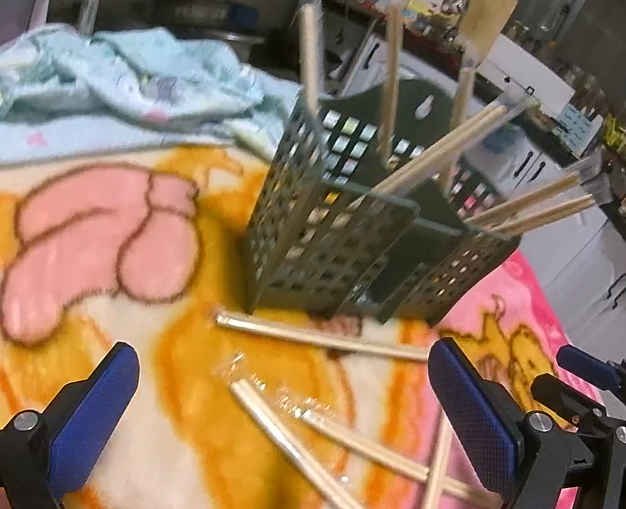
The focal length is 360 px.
Q: What's the distance from my viewpoint to the surface at <375, 272> in cm?
A: Approx. 22.6 centimetres
Q: how far away is the surface at <187, 51> from the camera in this shot
(Unit: cm)
A: Approx. 38.5 centimetres
Q: The surface at <425, 305> vs the surface at <70, 403>, which is nearer the lens?
A: The surface at <70, 403>
